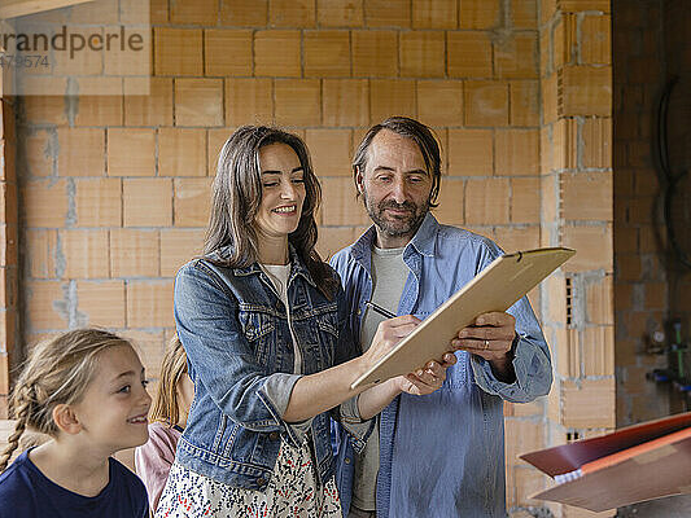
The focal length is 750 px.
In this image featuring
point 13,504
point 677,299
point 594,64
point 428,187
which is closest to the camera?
point 13,504

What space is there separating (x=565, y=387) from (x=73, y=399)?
242 cm

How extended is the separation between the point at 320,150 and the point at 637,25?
98.8 inches

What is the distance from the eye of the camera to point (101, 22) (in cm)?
340

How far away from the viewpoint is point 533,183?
11.7ft

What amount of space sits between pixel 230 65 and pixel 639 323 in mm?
2999

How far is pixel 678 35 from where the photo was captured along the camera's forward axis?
4.64 m

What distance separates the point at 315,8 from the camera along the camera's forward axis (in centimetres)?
344

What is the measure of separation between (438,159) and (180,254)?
5.70ft

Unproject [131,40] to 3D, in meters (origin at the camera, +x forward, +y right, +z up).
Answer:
(3.39, -0.97, 0.99)

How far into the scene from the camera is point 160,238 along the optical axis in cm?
342

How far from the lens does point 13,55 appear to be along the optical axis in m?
3.34

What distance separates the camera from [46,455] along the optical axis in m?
1.53

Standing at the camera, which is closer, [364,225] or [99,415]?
[99,415]

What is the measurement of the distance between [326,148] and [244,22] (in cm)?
68

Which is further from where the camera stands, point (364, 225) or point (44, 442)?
point (364, 225)

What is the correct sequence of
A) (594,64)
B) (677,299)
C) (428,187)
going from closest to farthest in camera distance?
(428,187), (594,64), (677,299)

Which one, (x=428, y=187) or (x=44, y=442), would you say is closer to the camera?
(x=44, y=442)

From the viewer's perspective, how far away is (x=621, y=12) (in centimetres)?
468

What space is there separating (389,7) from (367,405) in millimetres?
2265

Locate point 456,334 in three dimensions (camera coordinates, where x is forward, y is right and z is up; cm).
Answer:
(151, 23, -15)

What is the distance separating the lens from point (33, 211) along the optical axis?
3.40m

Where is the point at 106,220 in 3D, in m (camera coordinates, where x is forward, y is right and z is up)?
(3.40, -1.08, 0.17)
